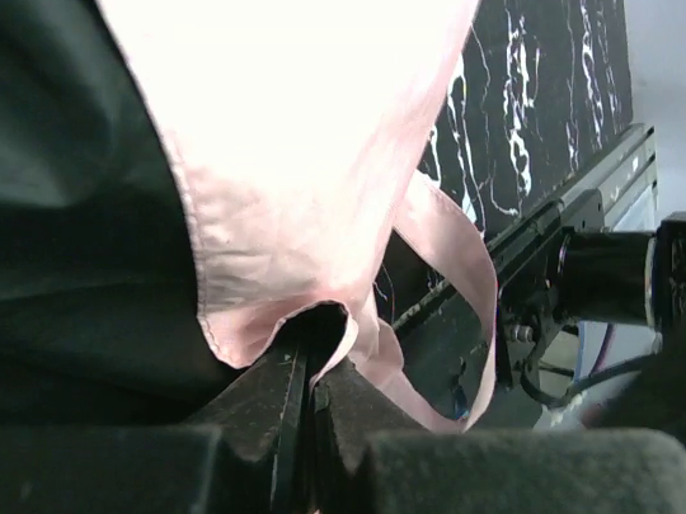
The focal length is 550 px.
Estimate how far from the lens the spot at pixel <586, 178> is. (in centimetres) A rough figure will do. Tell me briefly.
Looking through the camera, the spot at pixel <586, 178> is about 45 cm away.
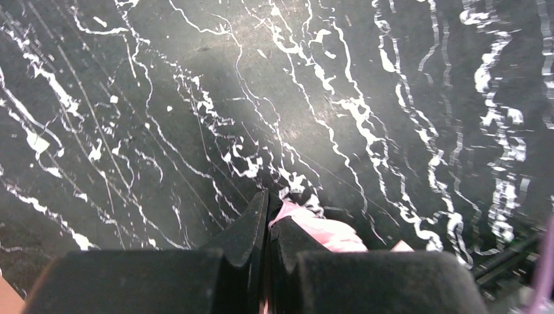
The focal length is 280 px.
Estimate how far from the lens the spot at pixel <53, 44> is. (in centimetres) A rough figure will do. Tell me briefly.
Looking through the camera, the spot at pixel <53, 44> is about 24 cm away.
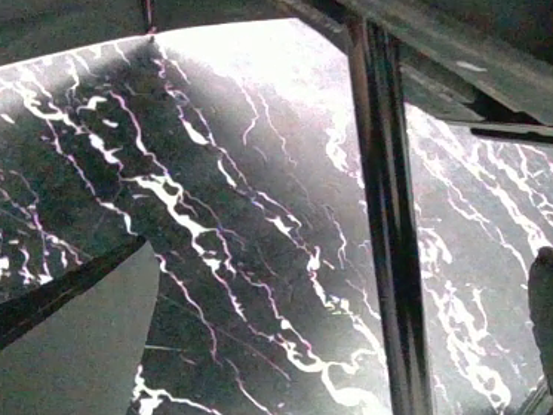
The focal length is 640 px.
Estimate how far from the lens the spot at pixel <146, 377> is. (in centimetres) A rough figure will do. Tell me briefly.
Looking through the camera, the spot at pixel <146, 377> is about 43 cm away.
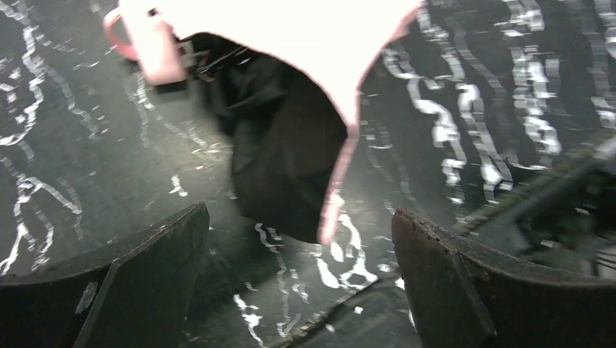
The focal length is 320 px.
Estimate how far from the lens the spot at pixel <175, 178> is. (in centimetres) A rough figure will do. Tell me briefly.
Looking through the camera, the spot at pixel <175, 178> is about 22 cm away.
